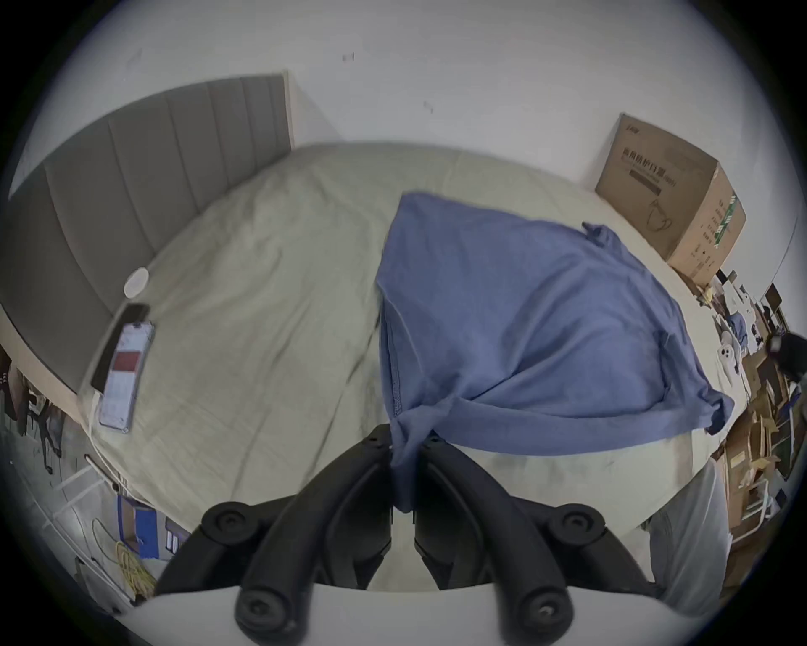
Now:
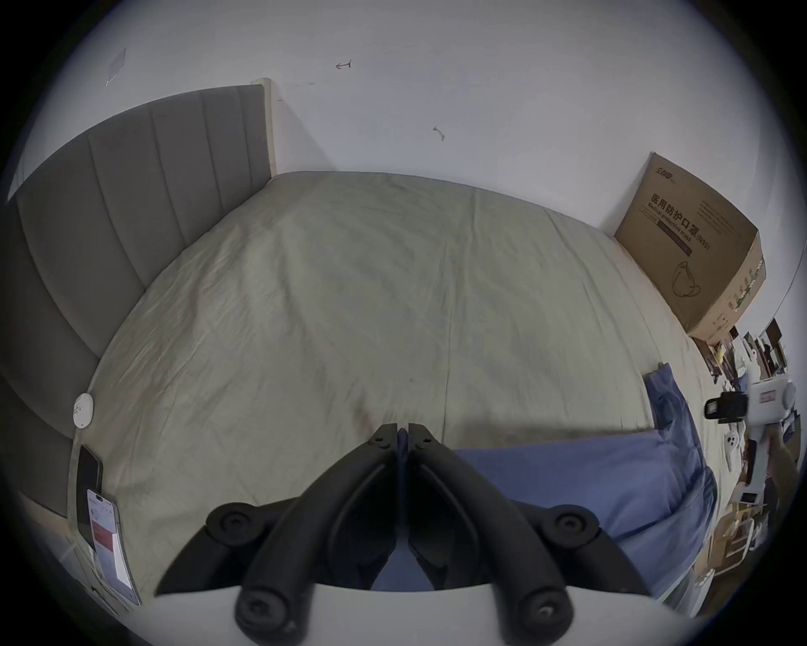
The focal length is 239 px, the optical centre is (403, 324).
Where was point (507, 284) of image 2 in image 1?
[474, 191]
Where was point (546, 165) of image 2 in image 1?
[521, 129]
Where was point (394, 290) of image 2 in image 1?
[393, 189]
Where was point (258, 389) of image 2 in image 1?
[304, 226]
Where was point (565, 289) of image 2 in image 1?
[525, 200]
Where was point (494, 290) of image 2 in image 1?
[464, 192]
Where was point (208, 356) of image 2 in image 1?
[265, 221]
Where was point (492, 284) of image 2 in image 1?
[463, 190]
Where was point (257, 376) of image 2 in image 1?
[303, 222]
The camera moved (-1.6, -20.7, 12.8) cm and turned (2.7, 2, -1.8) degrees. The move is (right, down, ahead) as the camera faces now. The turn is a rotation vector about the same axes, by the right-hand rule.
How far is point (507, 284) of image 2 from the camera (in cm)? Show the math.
Same point in image 1: (474, 191)
Lens distortion: too large to triangulate
Depth by eye ≈ 36.4 cm
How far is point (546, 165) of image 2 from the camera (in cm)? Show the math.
Same point in image 1: (521, 129)
Lens distortion: too large to triangulate
Depth by eye ≈ 64.9 cm
